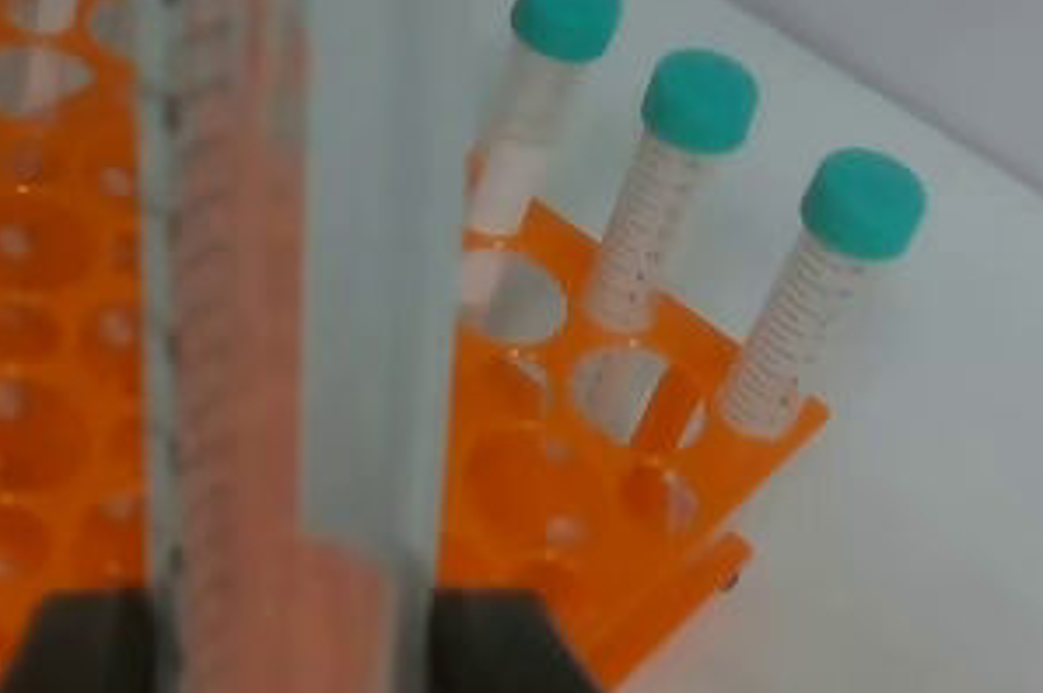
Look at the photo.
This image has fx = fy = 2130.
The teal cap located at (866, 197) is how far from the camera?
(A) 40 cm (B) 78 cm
A
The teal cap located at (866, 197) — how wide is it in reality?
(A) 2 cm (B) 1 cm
A
